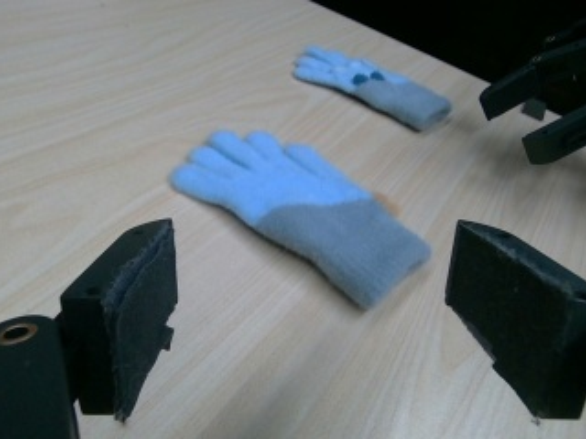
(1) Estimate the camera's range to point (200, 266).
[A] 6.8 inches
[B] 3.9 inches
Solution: [A]
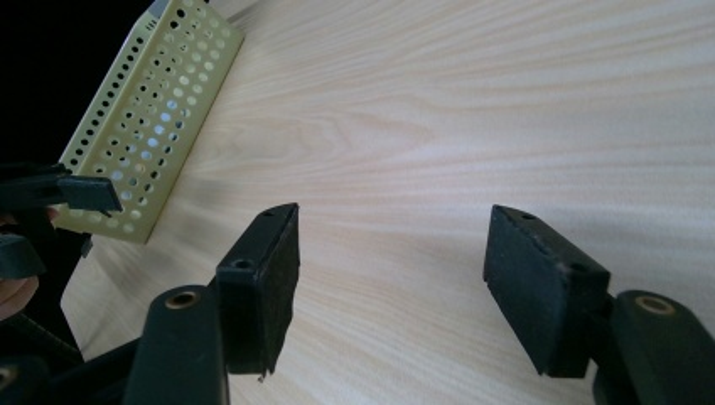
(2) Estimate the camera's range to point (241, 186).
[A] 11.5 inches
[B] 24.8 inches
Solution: [A]
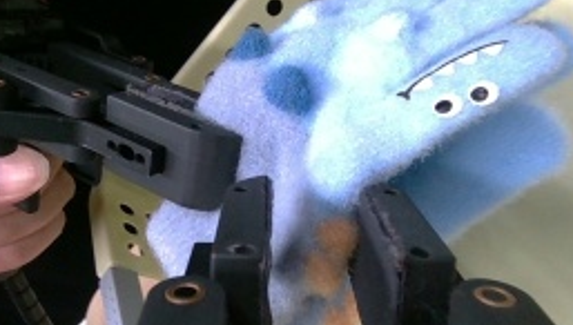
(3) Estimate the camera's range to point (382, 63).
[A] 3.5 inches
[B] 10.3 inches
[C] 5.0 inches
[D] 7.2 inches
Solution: [C]
